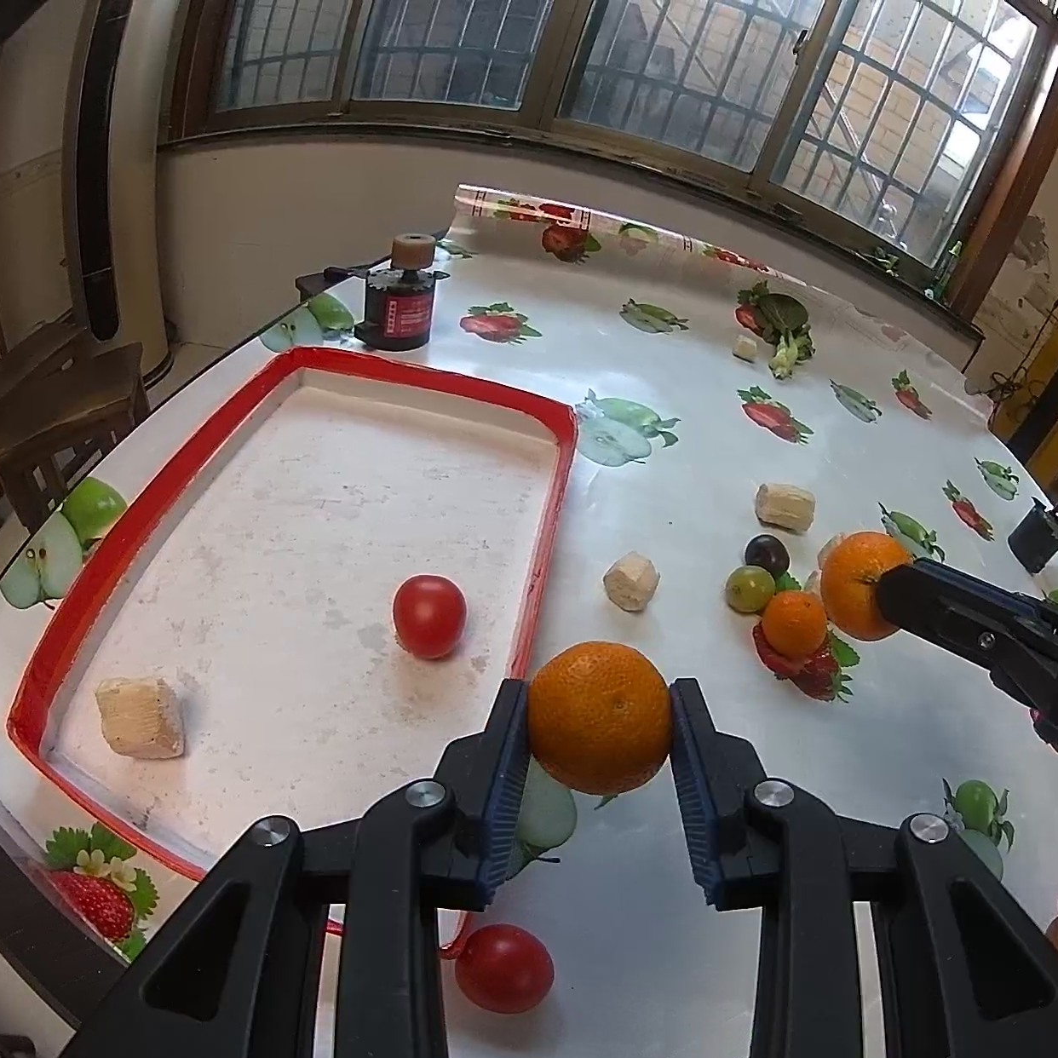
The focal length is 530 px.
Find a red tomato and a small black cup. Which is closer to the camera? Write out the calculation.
Red tomato: at (428, 616), depth ≈ 20.1 cm
Small black cup: at (1037, 533), depth ≈ 42.7 cm
Depths: 20.1 < 42.7
Closer to the camera: red tomato
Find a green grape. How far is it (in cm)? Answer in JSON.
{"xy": [750, 589], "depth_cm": 27.3}
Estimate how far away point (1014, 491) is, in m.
0.557
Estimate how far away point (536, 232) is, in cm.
56.9
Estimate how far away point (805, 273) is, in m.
1.179
